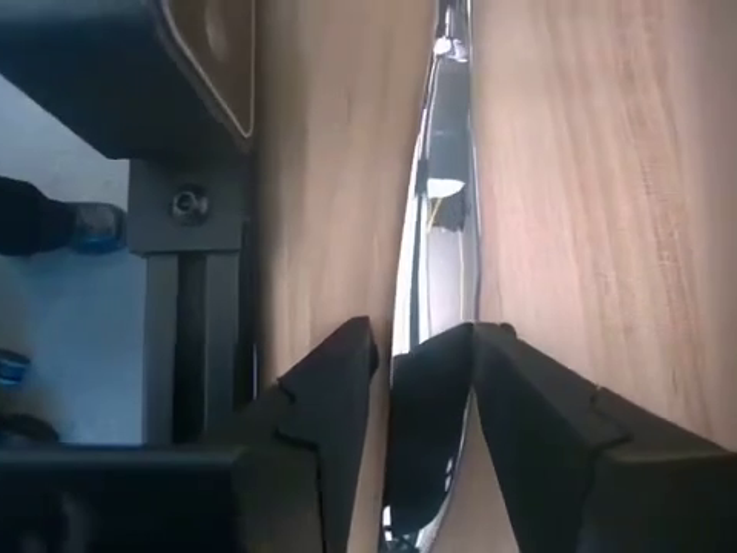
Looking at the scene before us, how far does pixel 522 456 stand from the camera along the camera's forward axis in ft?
0.261

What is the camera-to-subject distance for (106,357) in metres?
0.107

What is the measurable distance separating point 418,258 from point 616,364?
0.047m

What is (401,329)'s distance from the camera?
0.102 meters

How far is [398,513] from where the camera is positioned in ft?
0.323

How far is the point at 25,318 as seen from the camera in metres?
0.108

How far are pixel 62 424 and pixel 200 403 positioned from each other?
0.135ft

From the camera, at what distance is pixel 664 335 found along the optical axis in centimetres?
10.4

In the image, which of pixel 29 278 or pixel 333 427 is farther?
pixel 29 278

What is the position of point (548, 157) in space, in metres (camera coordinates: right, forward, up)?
(0.039, 0.107, 0.026)

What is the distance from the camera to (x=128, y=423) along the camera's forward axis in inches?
4.17

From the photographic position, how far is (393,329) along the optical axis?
0.103m

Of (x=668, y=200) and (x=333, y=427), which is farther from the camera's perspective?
(x=668, y=200)

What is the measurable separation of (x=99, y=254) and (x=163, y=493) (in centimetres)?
8.7

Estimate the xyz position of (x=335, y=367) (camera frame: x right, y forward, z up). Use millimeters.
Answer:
(-5, 82, -15)

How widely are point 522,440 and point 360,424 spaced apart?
0.030 m

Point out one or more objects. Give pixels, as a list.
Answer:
- shiny metal utensil (436,185)
